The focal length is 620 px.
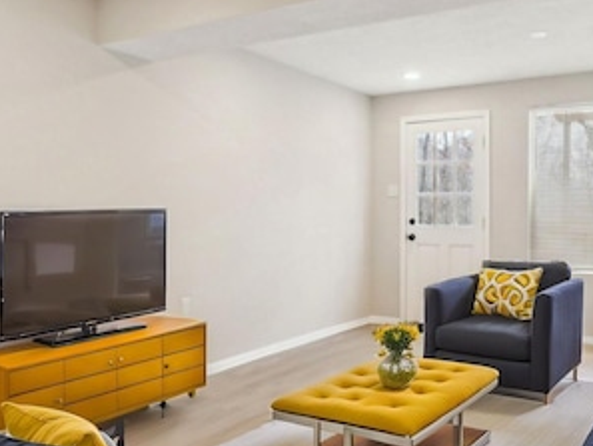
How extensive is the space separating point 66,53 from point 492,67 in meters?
3.40

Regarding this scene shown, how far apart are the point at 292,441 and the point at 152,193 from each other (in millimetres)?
1963

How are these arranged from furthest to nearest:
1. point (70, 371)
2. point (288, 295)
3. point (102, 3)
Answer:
point (288, 295)
point (102, 3)
point (70, 371)

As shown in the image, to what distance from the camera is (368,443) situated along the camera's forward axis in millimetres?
3079

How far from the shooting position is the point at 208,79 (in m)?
4.81

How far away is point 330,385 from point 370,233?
151 inches

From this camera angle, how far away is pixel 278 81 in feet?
17.9

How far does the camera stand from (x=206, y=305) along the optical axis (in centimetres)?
474

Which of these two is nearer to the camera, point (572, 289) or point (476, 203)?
point (572, 289)

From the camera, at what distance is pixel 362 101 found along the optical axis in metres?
6.63

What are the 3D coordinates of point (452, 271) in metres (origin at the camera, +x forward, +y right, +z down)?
(6.22, 1.61, 0.50)

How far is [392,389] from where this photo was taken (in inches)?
115

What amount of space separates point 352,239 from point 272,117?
5.58ft

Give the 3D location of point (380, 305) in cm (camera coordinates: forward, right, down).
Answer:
(669, 93, 90)

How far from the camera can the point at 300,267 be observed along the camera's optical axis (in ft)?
18.7

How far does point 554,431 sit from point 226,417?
1.89 m

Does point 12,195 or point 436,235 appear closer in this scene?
point 12,195

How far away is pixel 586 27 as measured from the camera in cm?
411

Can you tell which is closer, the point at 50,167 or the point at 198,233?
the point at 50,167

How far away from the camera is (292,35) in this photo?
147 inches

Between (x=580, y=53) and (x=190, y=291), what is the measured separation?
355cm

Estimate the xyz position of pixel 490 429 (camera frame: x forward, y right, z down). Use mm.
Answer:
(3341, 1087, 1152)

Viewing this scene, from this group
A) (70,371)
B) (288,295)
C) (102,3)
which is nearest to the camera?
(70,371)
